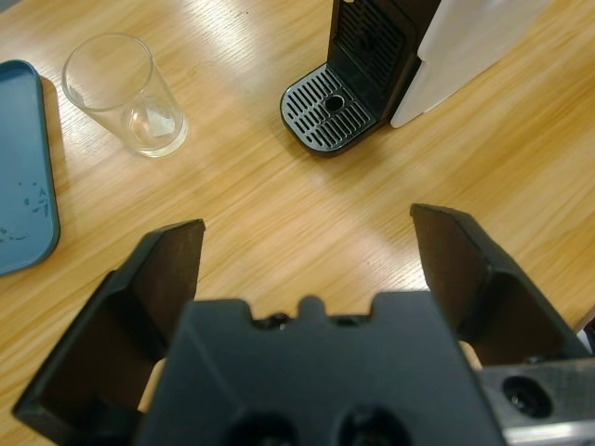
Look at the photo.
[request] Are the camera and the spot at (133, 110) less than 290 mm apart?
[reply] Yes
[request] What is the distance between the camera and the blue tray (mm)? Tell me briefly. Don't guess: give 'can't see it' if it isn't shown.
[reply] Around 278 mm.
